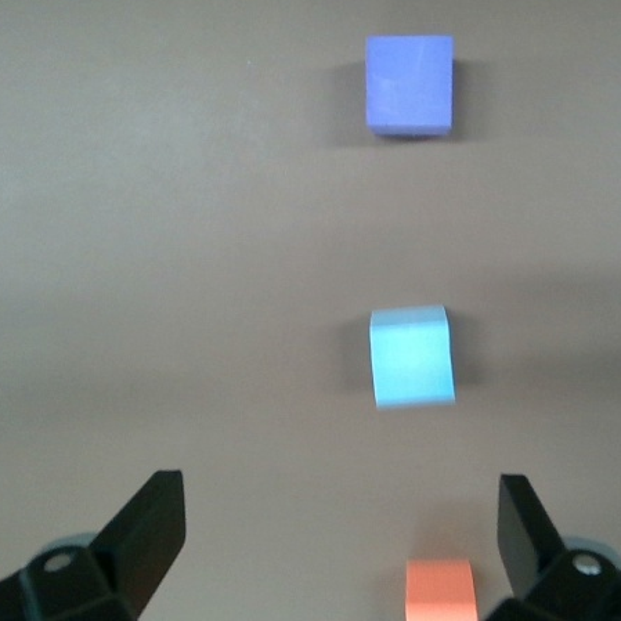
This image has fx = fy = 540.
- Left/right offset of the sky-blue block @ (411, 357) with respect to the end effector?
- Right by 35 mm
- is the orange block @ (439, 585) more right than the gripper fingers
Answer yes or no.
- Yes
- how far do my fingers have to go to hit the blue block @ (408, 67), each way
- Right by 31 mm, then up by 190 mm, then forward by 230 mm
- Along the approach direction, how far must the gripper still advance to reach the orange block @ (439, 585)?
- ~288 mm
- Would a 400 mm advance of the TCP along its approach vector fall short of the sky-blue block @ (411, 357)? Answer yes or no.
- No
- on the wrist cam picture how far up or down is the orange block @ (439, 585) from where the fingers aim
- Down by 240 mm
